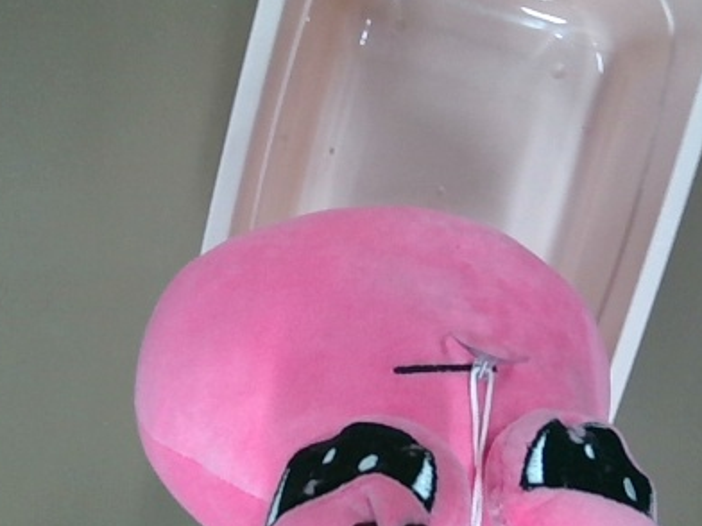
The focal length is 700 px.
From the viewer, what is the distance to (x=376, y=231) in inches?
8.82

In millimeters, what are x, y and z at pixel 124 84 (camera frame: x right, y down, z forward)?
(-153, -121, 504)

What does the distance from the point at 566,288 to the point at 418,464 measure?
8.7 cm

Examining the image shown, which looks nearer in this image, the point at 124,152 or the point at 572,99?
the point at 572,99

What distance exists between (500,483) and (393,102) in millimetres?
358

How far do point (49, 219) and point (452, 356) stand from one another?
0.41m

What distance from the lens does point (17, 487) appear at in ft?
1.79

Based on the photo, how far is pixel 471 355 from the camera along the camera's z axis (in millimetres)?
197

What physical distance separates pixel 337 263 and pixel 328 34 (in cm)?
29.0

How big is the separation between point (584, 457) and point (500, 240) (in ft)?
0.26

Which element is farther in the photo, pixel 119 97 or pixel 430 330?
pixel 119 97

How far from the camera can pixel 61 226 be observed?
0.52 meters

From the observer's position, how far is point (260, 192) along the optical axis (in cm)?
40.2

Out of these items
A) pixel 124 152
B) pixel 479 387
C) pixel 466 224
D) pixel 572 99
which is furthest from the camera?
pixel 124 152

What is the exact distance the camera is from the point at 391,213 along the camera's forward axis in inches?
9.08

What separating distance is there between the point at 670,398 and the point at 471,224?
360 mm

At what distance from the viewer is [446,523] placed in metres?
0.16

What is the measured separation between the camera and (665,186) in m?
0.35

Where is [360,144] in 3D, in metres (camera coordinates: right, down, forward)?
(0.008, -0.082, 0.493)

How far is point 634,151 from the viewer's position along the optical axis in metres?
0.42

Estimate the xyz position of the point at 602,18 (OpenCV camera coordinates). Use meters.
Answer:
(0.170, -0.165, 0.461)

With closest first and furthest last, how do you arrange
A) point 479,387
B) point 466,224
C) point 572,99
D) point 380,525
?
point 380,525
point 479,387
point 466,224
point 572,99

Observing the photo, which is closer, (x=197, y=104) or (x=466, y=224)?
(x=466, y=224)
